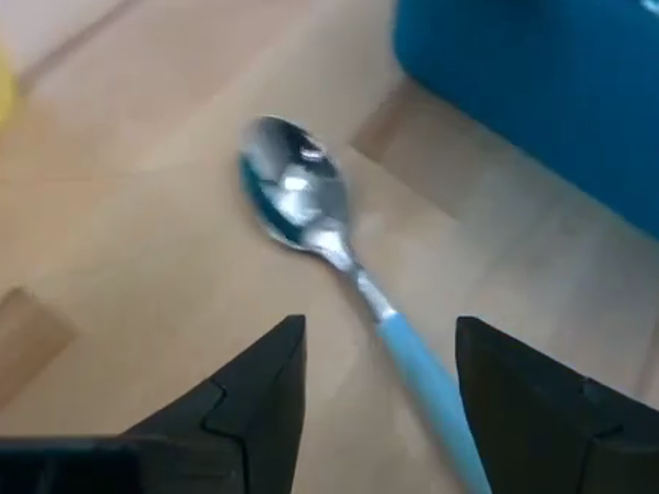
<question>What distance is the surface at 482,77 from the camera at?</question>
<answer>15.3 cm</answer>
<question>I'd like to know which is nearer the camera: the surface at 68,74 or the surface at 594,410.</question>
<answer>The surface at 594,410</answer>
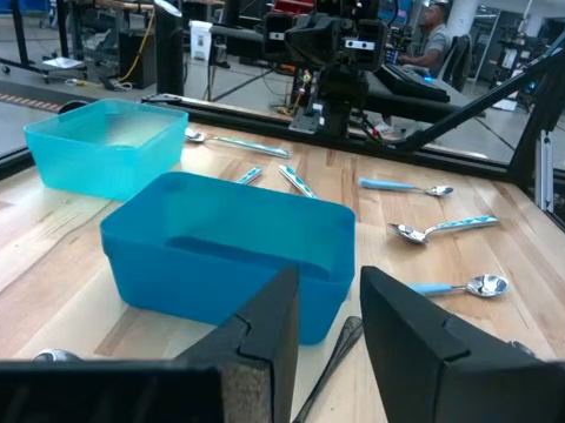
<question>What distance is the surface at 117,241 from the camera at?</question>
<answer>26.0 cm</answer>
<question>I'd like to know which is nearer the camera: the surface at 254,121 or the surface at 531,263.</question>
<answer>The surface at 531,263</answer>
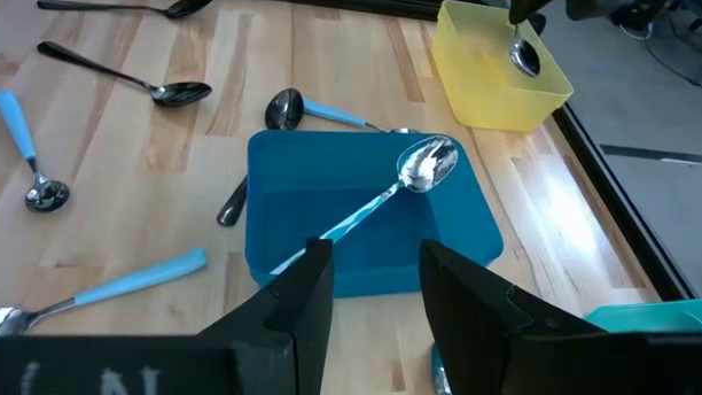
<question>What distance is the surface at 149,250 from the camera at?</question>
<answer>28.9 cm</answer>
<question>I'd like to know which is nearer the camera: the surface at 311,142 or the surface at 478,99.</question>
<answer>The surface at 311,142</answer>
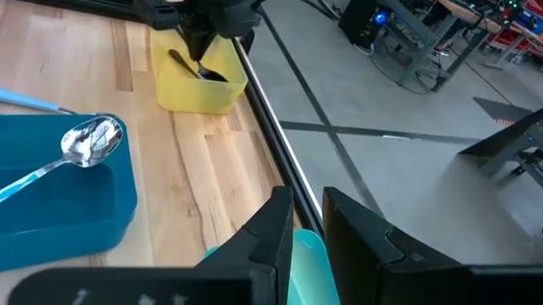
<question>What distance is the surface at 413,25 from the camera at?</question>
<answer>294.4 cm</answer>
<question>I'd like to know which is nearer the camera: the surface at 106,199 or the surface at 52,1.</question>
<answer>The surface at 106,199</answer>
